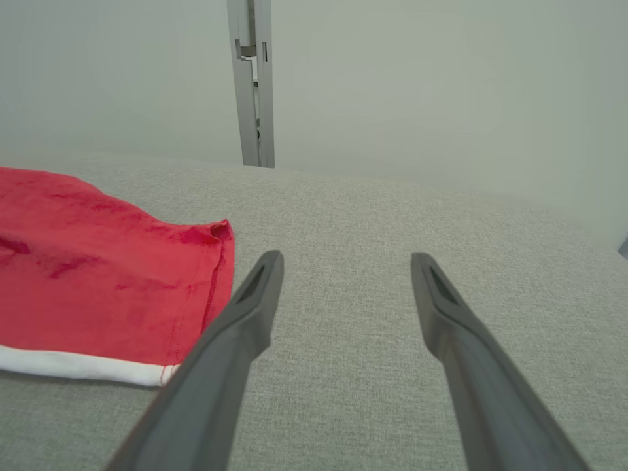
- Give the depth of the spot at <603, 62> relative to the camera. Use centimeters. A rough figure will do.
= 58
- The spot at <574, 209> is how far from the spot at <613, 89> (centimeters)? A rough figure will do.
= 28
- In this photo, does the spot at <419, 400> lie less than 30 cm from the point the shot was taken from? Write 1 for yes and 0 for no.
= 1
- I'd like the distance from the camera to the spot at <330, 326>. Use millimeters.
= 228
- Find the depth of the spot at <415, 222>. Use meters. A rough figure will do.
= 0.35
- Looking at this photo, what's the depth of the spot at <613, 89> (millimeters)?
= 601
